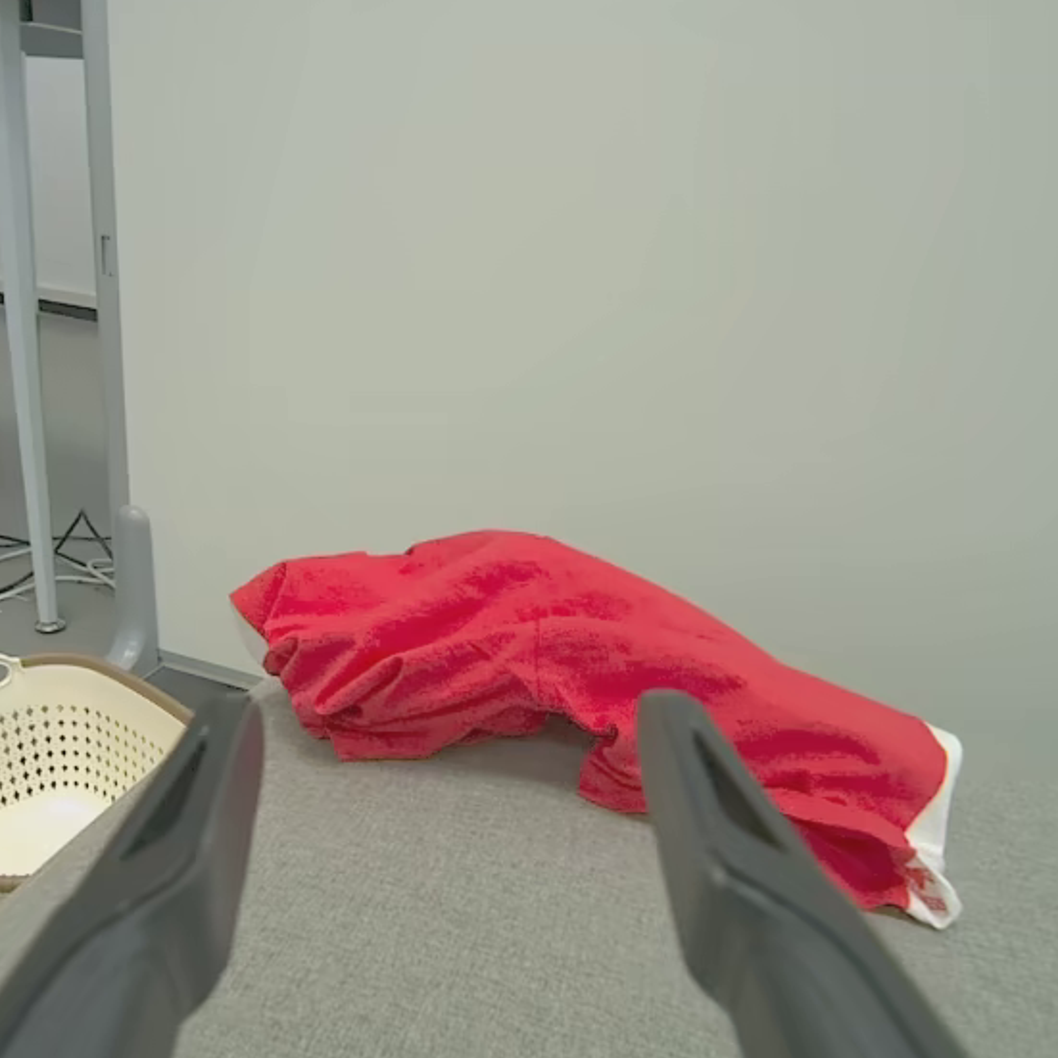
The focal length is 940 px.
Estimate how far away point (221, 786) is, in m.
0.089
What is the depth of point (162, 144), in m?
0.843
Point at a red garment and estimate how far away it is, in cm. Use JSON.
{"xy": [477, 634], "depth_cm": 37.4}
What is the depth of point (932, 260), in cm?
67.9
